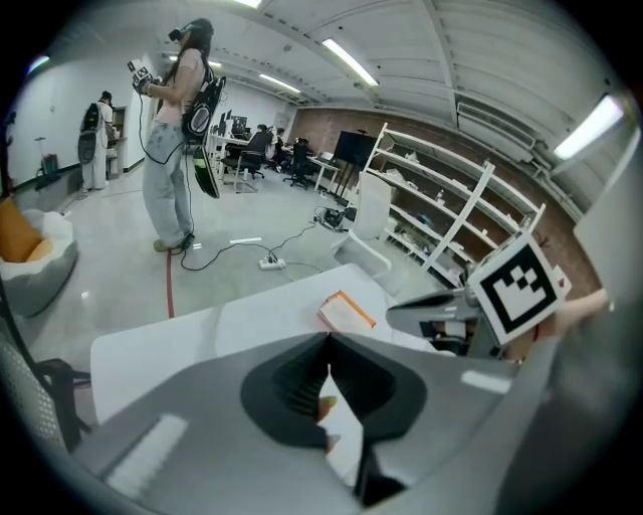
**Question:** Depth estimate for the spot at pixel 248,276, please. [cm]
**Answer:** About 98.4cm.

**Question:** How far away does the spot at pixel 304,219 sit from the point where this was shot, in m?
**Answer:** 2.054m, roughly.

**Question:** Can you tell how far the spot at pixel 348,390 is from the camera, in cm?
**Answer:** 8.3cm.

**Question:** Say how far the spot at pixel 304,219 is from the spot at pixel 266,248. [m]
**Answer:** Looks like 0.926m.

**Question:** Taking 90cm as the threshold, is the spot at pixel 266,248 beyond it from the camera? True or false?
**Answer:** True

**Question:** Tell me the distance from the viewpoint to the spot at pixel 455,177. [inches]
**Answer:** Approximately 82.9in.

